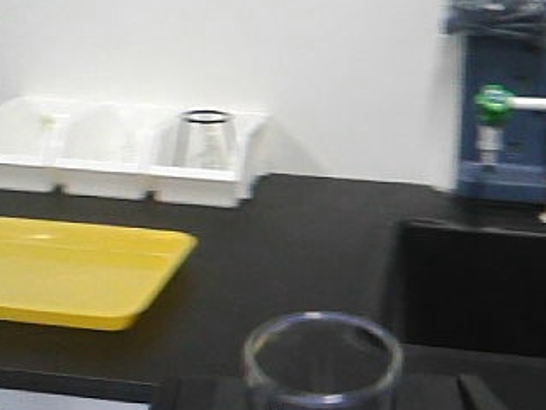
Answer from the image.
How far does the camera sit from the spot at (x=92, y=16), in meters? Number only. 1.502
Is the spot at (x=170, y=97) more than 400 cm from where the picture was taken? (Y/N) N
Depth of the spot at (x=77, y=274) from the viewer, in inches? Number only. 42.9
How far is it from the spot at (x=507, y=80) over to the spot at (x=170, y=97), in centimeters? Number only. 58.8
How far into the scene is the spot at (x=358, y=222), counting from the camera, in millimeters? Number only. 1284
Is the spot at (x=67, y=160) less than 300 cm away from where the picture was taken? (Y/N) Y
